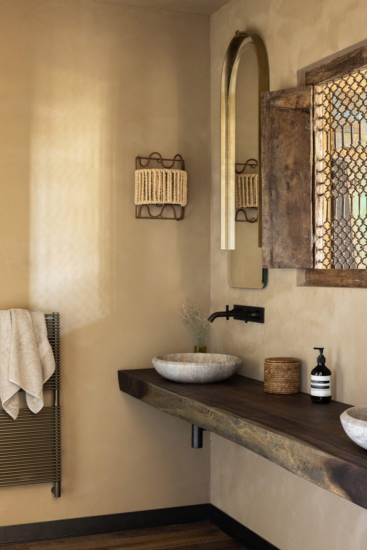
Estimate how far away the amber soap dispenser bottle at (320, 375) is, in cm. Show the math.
Edge pixels: (321, 347), (321, 403)
Physical size ≈ 20.5 cm
Apparent size = 403 − 347 = 56 px
Focal length ≈ 580 px
Depth = focal length × physical size ÷ apparent size = 580 × 20.5 ÷ 56 = 212.3 cm
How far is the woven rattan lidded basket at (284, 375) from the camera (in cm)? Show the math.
Edge pixels: (281, 357), (281, 394)
Physical size ≈ 14.9 cm
Apparent size = 394 − 357 = 37 px
Depth = focal length × physical size ÷ apparent size = 580 × 14.9 ÷ 37 = 233.6 cm
